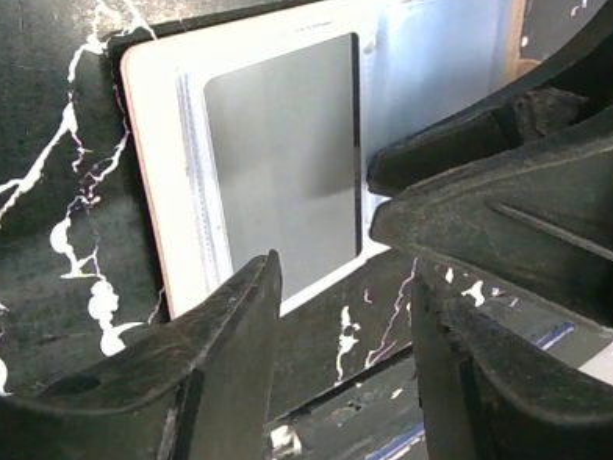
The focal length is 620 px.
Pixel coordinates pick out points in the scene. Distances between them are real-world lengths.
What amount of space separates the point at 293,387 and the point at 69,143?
5.76 inches

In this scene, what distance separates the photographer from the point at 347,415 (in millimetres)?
301

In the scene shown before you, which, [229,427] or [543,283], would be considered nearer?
[229,427]

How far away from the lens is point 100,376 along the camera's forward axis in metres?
0.08

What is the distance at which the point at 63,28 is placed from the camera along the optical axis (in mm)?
140

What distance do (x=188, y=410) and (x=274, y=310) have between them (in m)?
0.07

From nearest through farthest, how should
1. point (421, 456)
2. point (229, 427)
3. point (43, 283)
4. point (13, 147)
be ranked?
1. point (229, 427)
2. point (13, 147)
3. point (43, 283)
4. point (421, 456)

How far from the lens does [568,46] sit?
19.8cm

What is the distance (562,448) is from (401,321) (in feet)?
0.80

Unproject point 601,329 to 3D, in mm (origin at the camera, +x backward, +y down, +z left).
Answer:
(-176, 29, -87)

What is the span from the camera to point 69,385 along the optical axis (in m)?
0.07

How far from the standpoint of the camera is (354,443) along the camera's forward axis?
0.32 m

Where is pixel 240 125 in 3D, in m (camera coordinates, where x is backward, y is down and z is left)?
(-0.168, -0.028, 0.018)

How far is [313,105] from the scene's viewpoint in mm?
181

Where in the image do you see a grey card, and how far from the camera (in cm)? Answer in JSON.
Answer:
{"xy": [283, 177], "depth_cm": 18.6}

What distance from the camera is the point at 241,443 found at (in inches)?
4.01

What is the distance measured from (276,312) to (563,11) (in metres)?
0.20

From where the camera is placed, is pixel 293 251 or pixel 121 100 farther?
pixel 293 251
